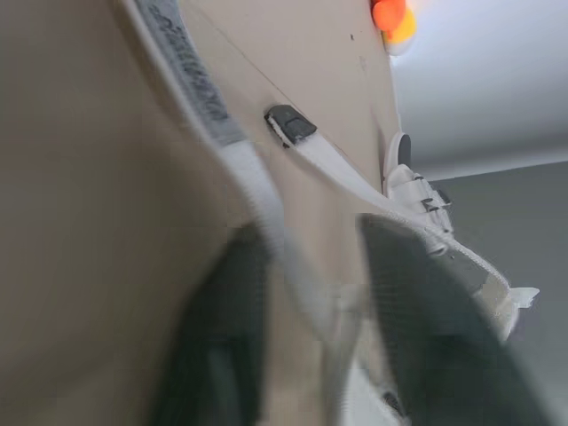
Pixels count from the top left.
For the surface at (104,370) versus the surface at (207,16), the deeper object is the surface at (207,16).
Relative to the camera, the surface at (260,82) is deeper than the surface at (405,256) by seven centimetres.
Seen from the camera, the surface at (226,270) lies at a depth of seven centimetres.
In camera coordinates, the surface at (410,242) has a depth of eight centimetres.
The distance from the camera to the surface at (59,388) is six centimetres.
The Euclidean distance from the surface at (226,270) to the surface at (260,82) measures ten centimetres.
